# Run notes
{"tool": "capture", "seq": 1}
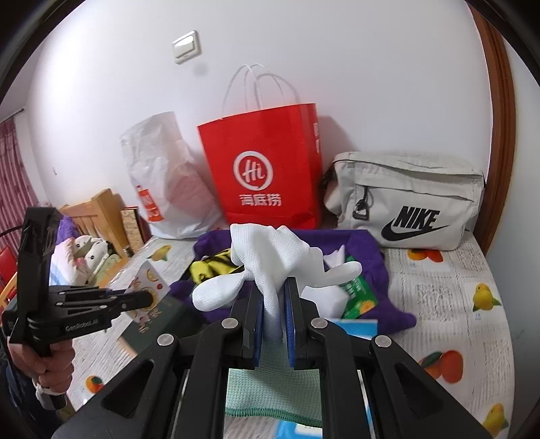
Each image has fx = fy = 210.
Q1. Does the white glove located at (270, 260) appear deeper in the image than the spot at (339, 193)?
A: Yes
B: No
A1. B: No

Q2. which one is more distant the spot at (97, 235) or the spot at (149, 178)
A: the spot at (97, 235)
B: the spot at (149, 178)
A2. A: the spot at (97, 235)

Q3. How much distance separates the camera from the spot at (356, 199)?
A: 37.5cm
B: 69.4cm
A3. A: 37.5cm

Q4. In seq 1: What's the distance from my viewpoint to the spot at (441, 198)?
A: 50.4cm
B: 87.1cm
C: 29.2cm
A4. C: 29.2cm

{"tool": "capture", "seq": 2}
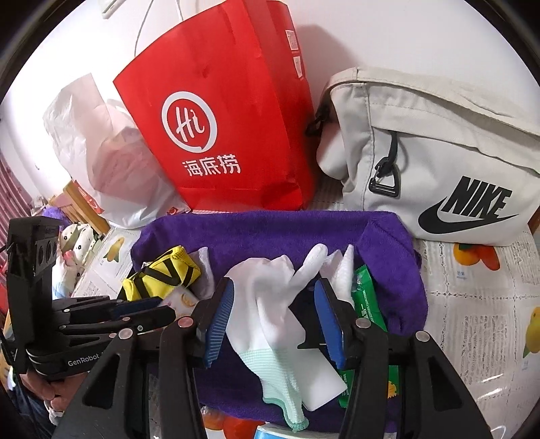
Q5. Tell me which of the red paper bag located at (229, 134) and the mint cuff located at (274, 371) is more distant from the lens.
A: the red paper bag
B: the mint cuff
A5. A: the red paper bag

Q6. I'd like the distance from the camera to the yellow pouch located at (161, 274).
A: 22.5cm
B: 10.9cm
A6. A: 22.5cm

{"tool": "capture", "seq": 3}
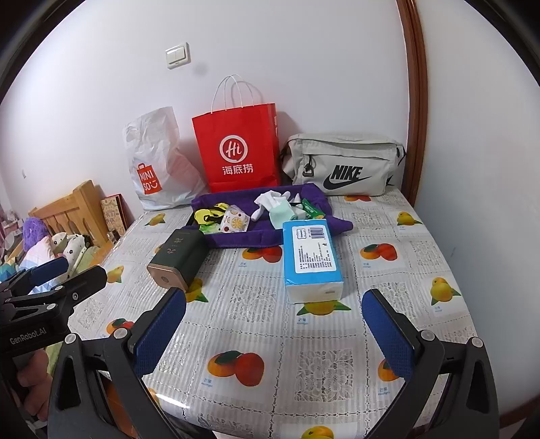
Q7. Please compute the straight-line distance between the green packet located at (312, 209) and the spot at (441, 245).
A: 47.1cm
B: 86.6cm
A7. A: 47.1cm

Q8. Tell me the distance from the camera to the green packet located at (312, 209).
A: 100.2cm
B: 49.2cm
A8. B: 49.2cm

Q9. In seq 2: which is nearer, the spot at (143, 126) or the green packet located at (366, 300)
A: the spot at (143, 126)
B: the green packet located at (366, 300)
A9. B: the green packet located at (366, 300)

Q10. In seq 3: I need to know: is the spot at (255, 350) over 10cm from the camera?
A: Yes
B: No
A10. A: Yes

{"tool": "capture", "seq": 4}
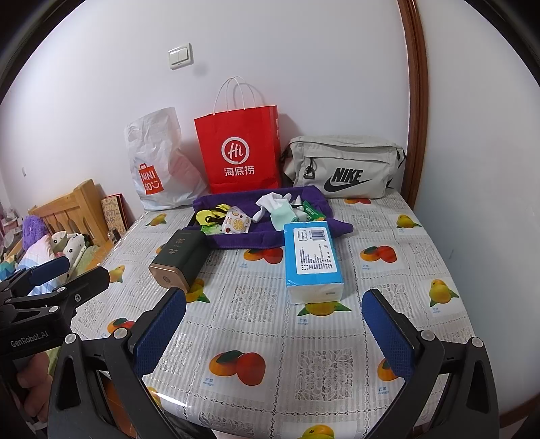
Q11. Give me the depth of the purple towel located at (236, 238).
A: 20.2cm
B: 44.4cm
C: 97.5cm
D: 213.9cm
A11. B: 44.4cm

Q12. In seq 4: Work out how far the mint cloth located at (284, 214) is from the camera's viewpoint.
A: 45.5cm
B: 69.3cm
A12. A: 45.5cm

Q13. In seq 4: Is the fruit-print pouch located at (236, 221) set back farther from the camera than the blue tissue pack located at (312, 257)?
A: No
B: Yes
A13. B: Yes

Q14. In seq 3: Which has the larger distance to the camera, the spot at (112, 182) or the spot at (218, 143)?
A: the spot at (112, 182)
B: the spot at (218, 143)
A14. A: the spot at (112, 182)

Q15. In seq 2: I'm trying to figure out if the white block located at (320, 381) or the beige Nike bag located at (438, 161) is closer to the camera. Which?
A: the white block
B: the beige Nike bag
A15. A: the white block

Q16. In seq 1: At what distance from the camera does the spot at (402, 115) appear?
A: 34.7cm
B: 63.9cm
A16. A: 34.7cm

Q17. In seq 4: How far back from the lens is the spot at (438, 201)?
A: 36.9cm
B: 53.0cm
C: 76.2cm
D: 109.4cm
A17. B: 53.0cm

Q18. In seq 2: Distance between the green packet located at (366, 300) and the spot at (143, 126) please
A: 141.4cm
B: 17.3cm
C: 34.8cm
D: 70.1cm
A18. C: 34.8cm

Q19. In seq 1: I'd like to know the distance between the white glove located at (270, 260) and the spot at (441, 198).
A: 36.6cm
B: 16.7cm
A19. A: 36.6cm

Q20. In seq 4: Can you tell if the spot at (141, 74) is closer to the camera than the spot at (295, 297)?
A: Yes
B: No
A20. B: No

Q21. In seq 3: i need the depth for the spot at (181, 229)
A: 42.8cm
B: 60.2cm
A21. A: 42.8cm

